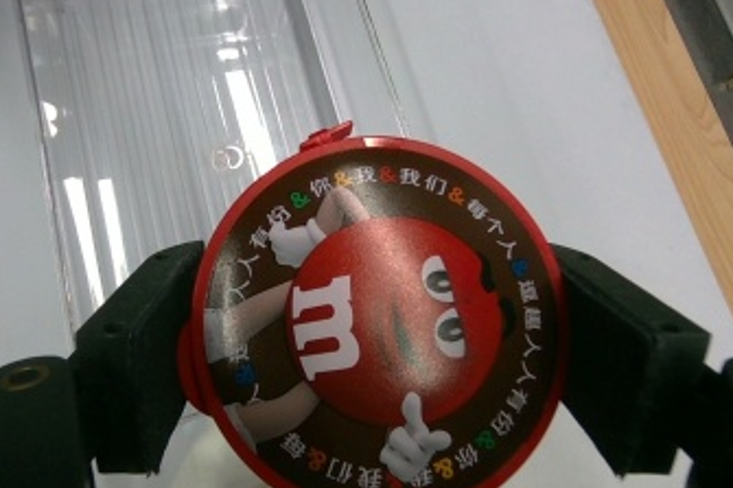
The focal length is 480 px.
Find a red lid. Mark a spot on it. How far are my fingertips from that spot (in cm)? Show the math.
Where the fingertips would meet: at (362, 276), depth ≈ 11.2 cm
Red lid: at (379, 338), depth ≈ 8.0 cm
Ahead = object depth - fingertip depth = 8.0 - 11.2 = -3.2 cm
Right of the fingertips ≈ 0.0 cm
Down from the fingertips ≈ 0.8 cm
Straight-line distance = sqrt(ahead^2 + right^2 + down^2) = sqrt((-3.2)^2 + 0.0^2 + 0.8^2) = 3.3 cm
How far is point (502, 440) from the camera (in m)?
0.08
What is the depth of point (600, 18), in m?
0.39
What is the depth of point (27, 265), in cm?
24.6
